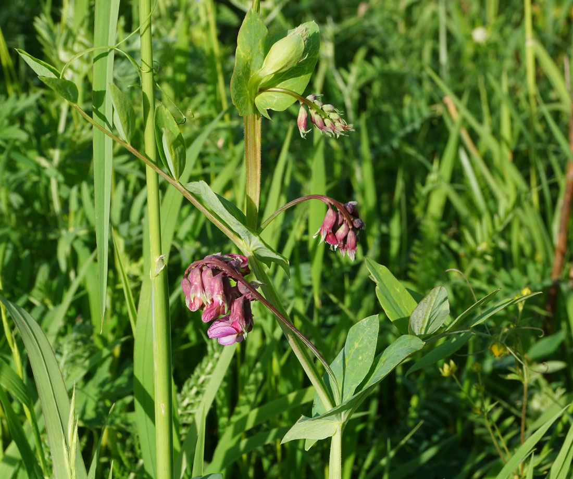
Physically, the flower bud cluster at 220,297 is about 3cm in length.
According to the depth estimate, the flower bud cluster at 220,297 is 26cm from the camera.
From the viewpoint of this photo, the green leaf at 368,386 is 26cm away.
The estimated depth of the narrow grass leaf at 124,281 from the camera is 35cm.
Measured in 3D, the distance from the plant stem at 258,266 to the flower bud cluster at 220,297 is 2cm.
